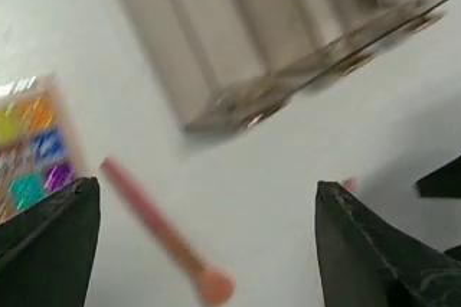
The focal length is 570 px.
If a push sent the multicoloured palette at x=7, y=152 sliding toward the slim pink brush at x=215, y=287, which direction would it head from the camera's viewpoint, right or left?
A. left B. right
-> B
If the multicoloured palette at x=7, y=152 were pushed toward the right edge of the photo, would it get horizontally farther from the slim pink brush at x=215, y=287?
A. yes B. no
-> B
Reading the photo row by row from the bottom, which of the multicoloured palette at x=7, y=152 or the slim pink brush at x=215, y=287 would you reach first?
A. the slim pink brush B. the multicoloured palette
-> A
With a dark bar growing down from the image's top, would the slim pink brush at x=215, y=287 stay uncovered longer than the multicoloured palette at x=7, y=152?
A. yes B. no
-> A
